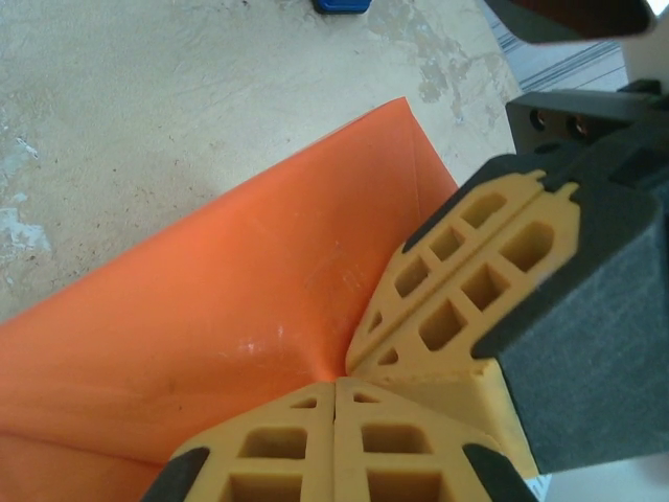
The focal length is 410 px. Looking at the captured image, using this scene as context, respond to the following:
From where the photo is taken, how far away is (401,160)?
0.420ft

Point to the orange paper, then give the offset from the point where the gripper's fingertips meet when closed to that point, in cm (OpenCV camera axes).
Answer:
(209, 314), offset (-2.5, -2.1, -1.3)

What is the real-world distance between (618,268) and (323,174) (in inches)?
2.68

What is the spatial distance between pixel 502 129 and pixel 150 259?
0.517 m

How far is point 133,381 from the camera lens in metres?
0.072

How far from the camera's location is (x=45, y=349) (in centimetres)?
6.6

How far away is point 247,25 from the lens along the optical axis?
293mm

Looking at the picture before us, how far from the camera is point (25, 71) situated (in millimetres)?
203

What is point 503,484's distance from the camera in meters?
0.053

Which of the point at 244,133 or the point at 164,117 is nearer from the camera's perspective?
the point at 164,117

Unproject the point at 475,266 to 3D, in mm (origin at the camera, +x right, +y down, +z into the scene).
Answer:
(31, 4, 88)

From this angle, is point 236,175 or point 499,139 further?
point 499,139

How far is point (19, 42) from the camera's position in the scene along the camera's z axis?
20.4 cm

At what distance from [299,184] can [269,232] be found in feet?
0.054

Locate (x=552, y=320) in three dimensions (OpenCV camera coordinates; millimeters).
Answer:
(37, 12, 68)

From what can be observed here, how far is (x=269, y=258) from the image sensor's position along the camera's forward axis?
9.2 cm

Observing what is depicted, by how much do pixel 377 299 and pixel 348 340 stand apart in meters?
0.013

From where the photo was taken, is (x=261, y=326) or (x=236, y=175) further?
(x=236, y=175)
